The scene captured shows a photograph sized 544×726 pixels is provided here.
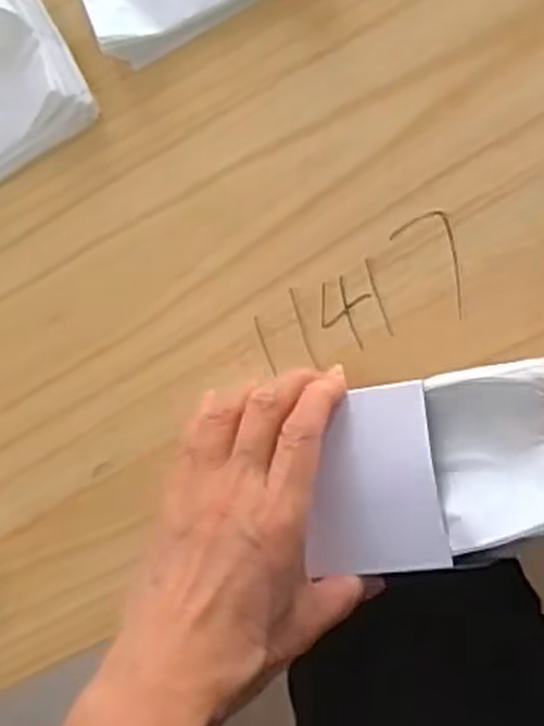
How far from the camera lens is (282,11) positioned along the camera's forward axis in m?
0.445

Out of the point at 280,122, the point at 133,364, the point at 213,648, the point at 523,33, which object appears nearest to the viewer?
the point at 213,648

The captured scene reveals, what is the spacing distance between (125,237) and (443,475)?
0.724 ft

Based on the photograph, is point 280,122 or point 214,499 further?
point 280,122

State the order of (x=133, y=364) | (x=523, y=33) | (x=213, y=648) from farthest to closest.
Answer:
(x=133, y=364)
(x=523, y=33)
(x=213, y=648)

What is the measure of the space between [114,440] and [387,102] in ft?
0.774

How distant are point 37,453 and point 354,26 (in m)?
0.293

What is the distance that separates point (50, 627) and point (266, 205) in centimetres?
25.7

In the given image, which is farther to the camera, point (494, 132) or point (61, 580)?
point (61, 580)

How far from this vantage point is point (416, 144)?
43.1 centimetres

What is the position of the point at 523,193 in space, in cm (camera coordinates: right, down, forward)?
(12.4, -8.3, 41.2)

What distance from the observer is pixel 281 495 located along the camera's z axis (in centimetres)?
38.2

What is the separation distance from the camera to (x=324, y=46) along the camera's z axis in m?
0.442

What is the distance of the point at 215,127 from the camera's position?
0.468m

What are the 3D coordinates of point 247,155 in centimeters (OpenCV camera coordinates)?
(-1.3, -11.2, 46.6)

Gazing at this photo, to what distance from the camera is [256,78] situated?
0.457m

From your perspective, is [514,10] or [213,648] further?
[514,10]

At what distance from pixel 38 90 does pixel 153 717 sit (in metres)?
0.314

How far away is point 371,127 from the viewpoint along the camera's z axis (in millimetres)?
439

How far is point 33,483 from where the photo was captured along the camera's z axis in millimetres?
520

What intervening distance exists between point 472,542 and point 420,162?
0.607 ft

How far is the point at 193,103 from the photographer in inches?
18.51

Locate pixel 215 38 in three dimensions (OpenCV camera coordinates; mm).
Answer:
(-31, -176, 460)
